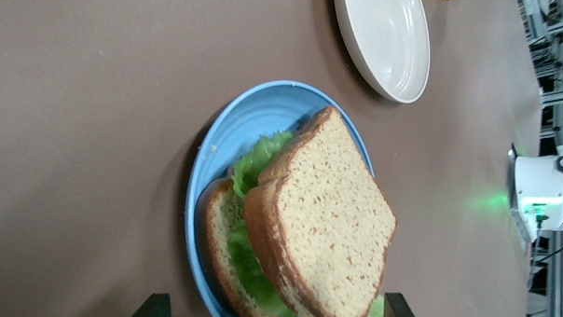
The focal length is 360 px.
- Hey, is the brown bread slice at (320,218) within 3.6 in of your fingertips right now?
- Yep.
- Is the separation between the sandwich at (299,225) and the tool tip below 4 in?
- Yep.
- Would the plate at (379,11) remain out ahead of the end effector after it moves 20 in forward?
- Nope.
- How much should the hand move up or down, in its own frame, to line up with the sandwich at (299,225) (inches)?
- Up: 1.0 in.
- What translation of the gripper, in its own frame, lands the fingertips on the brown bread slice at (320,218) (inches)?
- Right: 0.9 in; up: 1.0 in; forward: 2.3 in.
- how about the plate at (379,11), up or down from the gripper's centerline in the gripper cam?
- Up.
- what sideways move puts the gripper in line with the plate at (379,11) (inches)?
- Right: 4.1 in.
